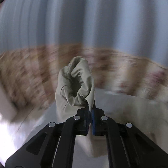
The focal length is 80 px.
Q1. Distance of the point at 132,40 from the lens? No need to be exact.
A1. 30 cm

Q2. Between the point at 106,18 and the point at 48,37, what's closest to the camera?
A2. the point at 106,18

Q3. How far away from the viewer does the point at 94,71 sit? No need to be exact.
A3. 49 cm

Q4. what is distance of the point at 133,39 to the camera
No need to be exact.
A4. 29 cm

Q5. what's the real distance the point at 133,39 to the point at 94,71
No need to be exact.
A5. 30 cm

Q6. How far does the camera sit from the point at 149,42? No need to be exact.
A6. 32 cm

Q7. depth of the point at 101,21
No need to be exact.
A7. 31 cm

